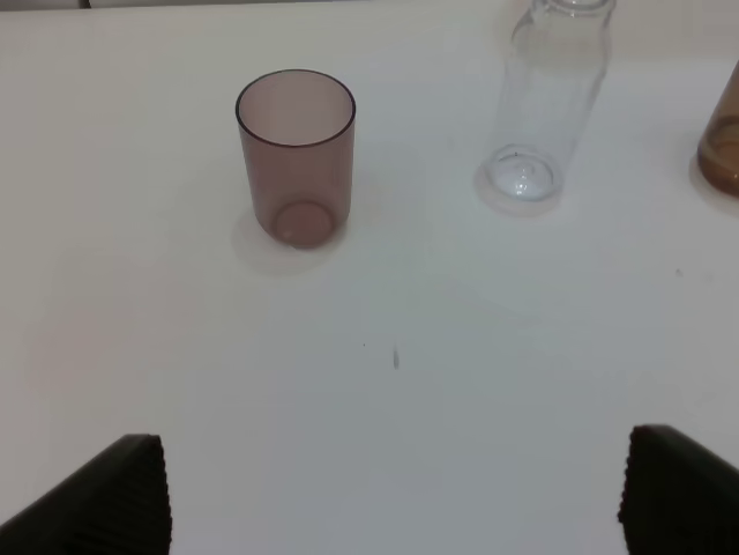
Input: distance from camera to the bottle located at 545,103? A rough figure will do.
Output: It's 46cm away.
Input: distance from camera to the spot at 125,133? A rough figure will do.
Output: It's 53cm away.
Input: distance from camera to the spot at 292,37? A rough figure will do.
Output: It's 63cm away.
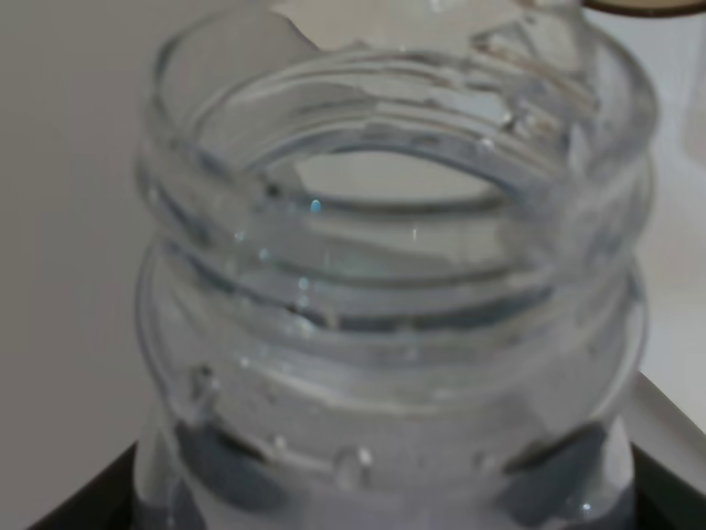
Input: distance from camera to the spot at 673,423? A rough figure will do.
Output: It's 33cm away.
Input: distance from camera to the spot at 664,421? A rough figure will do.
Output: It's 34cm away.
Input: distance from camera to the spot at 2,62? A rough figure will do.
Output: It's 36cm away.
